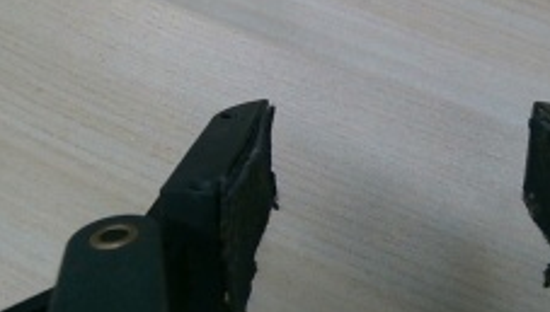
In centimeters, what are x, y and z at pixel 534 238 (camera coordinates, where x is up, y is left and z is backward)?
(-2.0, -6.3, -12.3)

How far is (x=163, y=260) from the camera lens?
0.067 meters

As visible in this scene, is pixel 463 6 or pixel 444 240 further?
pixel 463 6

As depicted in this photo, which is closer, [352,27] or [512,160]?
[512,160]

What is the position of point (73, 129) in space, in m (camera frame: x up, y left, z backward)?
(0.008, 0.054, -0.153)

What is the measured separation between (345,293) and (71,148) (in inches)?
3.25

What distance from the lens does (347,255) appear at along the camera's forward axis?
0.129 meters

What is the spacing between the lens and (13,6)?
0.564 feet

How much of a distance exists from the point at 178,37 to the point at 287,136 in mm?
47

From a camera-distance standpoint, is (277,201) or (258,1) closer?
(277,201)

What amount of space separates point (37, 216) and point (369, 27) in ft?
0.334

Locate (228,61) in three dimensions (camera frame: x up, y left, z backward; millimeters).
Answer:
(27, 13, -153)

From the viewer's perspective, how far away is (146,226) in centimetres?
7.2

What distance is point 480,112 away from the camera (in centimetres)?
13.6

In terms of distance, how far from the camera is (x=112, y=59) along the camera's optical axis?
16.0 cm

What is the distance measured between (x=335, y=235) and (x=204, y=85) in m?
0.056

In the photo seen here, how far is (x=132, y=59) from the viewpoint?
0.159m

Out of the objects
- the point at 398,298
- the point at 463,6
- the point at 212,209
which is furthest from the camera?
the point at 463,6

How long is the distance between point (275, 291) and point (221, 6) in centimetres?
8.6

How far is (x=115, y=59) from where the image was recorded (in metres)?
0.159

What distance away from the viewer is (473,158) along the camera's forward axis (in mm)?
132

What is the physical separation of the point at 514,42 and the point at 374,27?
0.041 metres

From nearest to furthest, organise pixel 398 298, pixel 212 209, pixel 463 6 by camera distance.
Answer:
pixel 212 209, pixel 398 298, pixel 463 6
